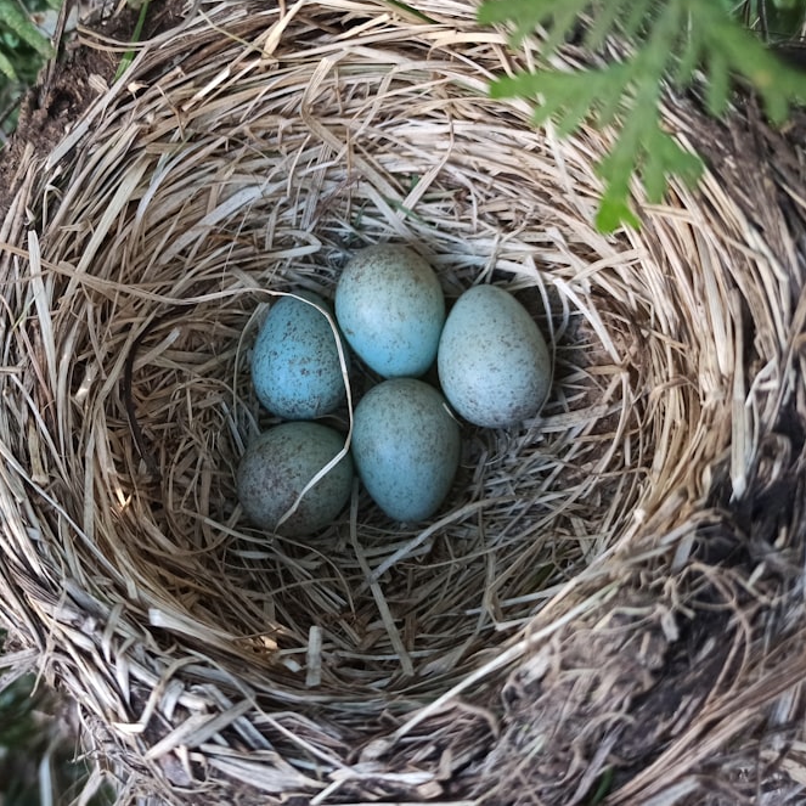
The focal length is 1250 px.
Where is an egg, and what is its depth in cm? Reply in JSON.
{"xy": [405, 447], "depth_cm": 25.9}
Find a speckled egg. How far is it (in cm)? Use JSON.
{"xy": [492, 359], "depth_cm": 25.2}
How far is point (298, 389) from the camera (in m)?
0.27
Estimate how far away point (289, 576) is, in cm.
27.3
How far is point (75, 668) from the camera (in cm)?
22.0
